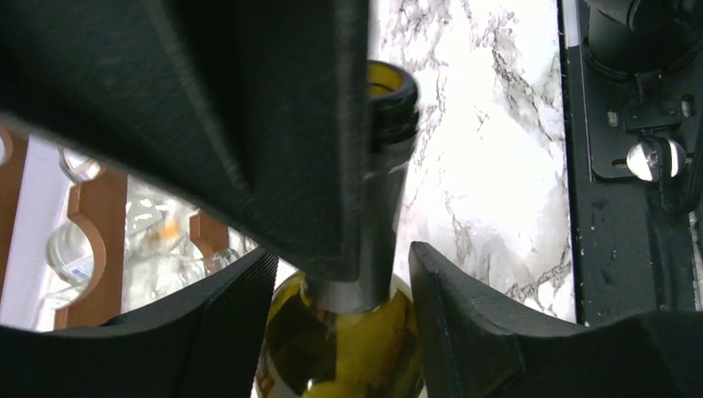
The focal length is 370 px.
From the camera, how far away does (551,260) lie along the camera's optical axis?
0.25 m

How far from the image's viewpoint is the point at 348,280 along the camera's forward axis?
0.09 m

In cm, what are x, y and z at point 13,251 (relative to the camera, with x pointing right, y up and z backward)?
(-51.5, -8.0, -57.3)

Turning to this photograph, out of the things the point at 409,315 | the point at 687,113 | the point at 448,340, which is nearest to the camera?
the point at 448,340

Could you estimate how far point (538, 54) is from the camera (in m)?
0.29

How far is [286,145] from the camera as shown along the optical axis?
6.5 cm

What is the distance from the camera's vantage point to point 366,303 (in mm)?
112

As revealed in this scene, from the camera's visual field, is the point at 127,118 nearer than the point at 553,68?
Yes

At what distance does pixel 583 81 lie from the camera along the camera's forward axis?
27.0 cm

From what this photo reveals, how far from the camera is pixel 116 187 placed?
0.32 metres

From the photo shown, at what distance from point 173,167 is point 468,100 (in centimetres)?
29.0

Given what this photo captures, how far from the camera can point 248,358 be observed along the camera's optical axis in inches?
4.23

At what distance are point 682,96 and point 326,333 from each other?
273 millimetres

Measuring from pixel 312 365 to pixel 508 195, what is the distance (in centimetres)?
21.4

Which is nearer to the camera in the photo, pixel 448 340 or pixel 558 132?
pixel 448 340

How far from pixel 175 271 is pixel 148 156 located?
42.3 centimetres

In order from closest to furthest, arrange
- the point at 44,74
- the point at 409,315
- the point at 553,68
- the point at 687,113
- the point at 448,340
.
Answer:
the point at 44,74 < the point at 448,340 < the point at 409,315 < the point at 687,113 < the point at 553,68

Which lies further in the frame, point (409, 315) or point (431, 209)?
point (431, 209)

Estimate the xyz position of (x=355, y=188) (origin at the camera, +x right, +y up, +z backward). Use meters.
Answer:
(0.001, 0.002, -0.069)

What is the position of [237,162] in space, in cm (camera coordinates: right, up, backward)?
(-2.0, 0.6, -6.7)

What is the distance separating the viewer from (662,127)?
0.770 feet

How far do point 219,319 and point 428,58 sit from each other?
1.054 ft

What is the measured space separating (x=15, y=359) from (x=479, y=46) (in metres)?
0.35
